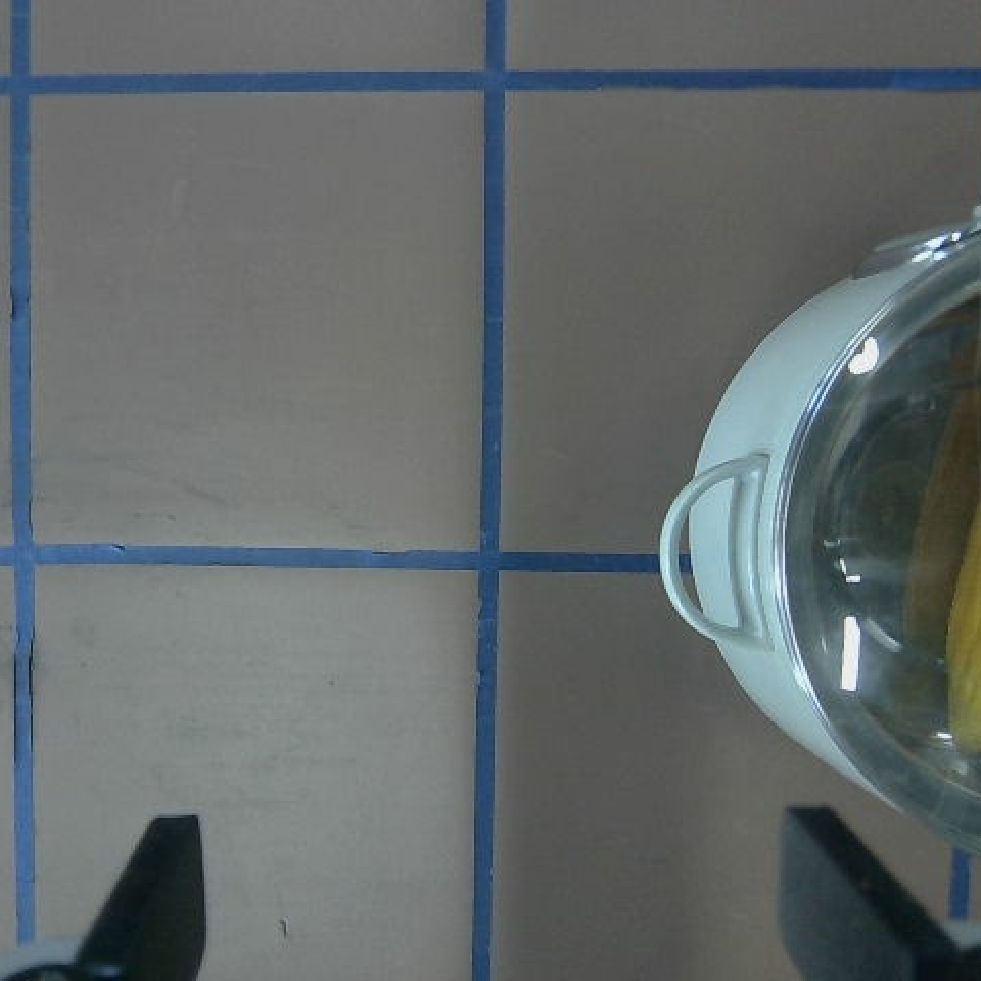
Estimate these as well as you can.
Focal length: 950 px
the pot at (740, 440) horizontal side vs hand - Right
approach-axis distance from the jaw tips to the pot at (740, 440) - 23.3 cm
